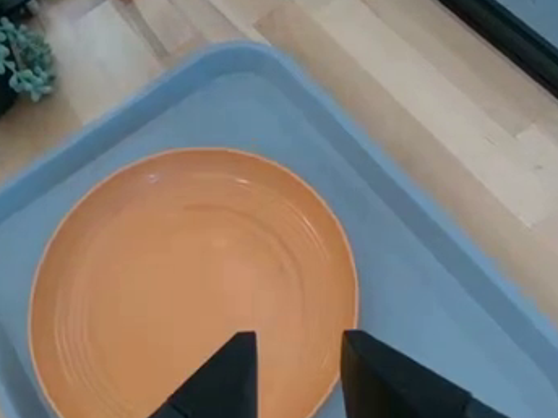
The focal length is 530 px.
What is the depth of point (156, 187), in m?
0.441
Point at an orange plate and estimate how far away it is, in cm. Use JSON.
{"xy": [198, 253], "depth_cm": 42.6}
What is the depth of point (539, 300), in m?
0.382
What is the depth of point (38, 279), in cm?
41.1
